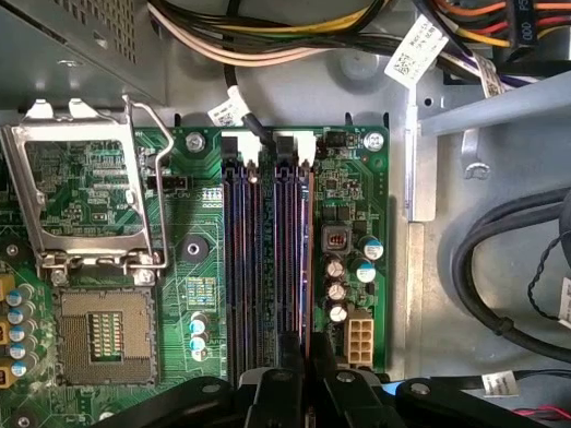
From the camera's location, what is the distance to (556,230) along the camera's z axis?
0.199 m

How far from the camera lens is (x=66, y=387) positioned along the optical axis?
18.1 centimetres

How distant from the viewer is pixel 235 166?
0.531 ft

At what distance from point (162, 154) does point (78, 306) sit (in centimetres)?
7.7

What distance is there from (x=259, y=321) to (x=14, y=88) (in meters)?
0.120

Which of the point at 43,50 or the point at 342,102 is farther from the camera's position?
the point at 342,102

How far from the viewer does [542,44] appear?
178 millimetres

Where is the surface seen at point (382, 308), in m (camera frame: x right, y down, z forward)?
(0.041, 0.040, 0.185)

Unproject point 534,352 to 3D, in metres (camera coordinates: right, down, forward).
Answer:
(0.106, 0.059, 0.185)

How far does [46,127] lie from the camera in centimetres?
14.7

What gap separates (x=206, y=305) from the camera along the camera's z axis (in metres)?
0.180

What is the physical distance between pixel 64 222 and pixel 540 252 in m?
0.210

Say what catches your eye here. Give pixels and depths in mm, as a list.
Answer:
- open processor socket (105, 332): 179 mm

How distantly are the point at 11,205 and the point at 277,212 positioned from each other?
0.109 m

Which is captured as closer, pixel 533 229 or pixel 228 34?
pixel 228 34

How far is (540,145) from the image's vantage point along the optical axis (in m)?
0.193

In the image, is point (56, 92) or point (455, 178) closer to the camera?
point (56, 92)

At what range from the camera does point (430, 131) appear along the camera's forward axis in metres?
0.165
